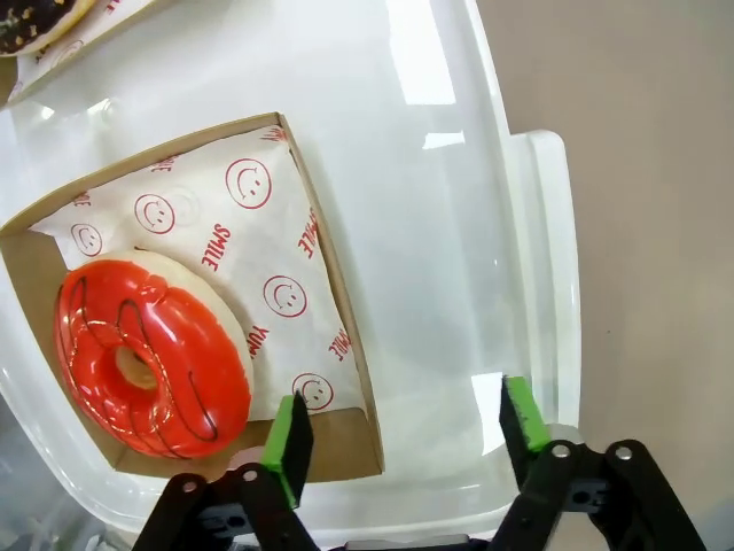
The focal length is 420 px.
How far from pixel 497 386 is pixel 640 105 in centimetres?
12.7

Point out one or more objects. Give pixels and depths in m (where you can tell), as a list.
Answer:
- white plastic serving tray (459, 230): 0.138 m
- red-iced ring donut (150, 357)
- shallow brown cardboard box (338, 449): 0.157 m

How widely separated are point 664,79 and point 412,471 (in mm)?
204

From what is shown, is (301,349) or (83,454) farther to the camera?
(83,454)

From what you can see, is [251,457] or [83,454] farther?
[83,454]

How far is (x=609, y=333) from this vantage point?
0.520ft

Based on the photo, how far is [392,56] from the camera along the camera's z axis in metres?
0.119

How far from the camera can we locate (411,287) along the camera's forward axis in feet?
0.488

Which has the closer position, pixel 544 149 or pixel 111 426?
pixel 544 149

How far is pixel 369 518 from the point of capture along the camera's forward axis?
0.608 ft

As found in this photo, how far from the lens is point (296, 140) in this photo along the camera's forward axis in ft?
0.434

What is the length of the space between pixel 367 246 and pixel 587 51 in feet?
0.359

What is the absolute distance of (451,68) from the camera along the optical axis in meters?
0.118

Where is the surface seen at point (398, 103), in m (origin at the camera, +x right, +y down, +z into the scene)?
(0.010, -0.057, 0.124)

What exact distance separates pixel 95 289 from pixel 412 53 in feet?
0.441

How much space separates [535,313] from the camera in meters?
0.132

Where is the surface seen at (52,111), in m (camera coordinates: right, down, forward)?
(-0.137, -0.074, 0.132)

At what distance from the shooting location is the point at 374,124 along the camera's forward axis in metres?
0.128
